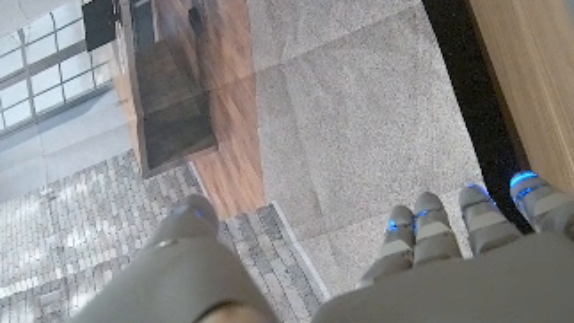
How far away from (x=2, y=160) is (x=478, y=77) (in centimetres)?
72.7

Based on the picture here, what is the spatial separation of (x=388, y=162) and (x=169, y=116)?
314mm

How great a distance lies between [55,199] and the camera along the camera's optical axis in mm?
631

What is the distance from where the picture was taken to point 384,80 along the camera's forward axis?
1.570 ft

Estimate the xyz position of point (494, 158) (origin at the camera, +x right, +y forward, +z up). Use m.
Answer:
(0.259, 0.463, 0.003)

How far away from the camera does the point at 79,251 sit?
60.7 centimetres

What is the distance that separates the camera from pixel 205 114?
0.56 meters

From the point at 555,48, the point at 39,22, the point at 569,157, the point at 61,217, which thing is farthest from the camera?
the point at 39,22

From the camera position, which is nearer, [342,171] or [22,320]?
[342,171]

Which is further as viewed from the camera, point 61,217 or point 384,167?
point 61,217

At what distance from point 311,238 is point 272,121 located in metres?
0.15

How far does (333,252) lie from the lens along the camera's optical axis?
0.48m

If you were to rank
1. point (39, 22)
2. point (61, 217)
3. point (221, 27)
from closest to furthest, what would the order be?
point (221, 27) → point (61, 217) → point (39, 22)

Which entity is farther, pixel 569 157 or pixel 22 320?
pixel 22 320

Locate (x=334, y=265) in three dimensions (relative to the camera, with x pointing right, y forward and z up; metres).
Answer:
(0.060, 0.474, -0.116)

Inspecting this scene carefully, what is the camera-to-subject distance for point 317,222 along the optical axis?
0.49 metres

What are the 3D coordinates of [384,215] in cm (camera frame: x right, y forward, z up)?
(11.9, 46.0, -6.0)

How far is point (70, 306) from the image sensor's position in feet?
1.98

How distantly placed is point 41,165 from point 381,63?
0.53 metres

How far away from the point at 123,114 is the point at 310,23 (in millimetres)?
301

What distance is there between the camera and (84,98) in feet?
2.08

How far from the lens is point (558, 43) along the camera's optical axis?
27.5 cm

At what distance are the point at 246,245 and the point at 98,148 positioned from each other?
27.2cm
